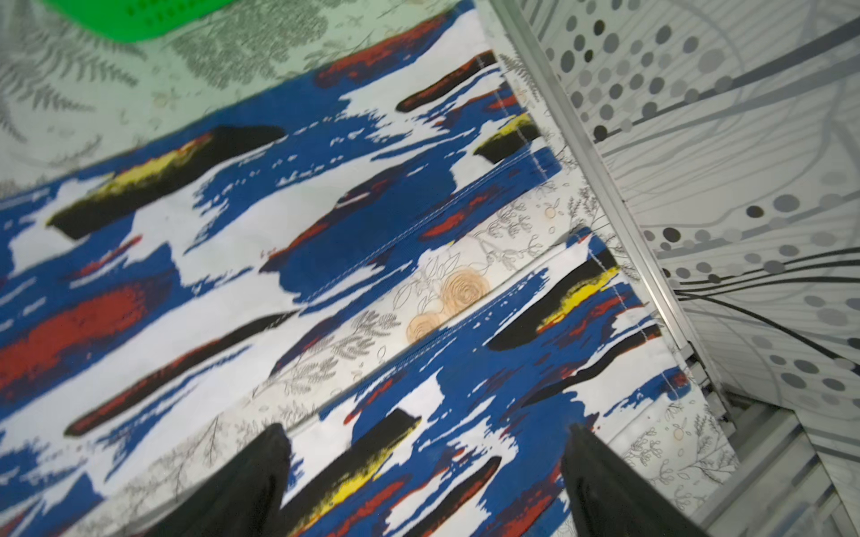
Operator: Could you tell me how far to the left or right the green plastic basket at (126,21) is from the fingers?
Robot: left 192 mm
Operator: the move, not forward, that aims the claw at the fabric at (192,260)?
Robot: left 160 mm, up 1 mm
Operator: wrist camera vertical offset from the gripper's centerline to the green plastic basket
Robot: up 134 mm
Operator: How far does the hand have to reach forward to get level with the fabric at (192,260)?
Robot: approx. 121 mm
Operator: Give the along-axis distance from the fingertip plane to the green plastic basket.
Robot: approx. 173 mm
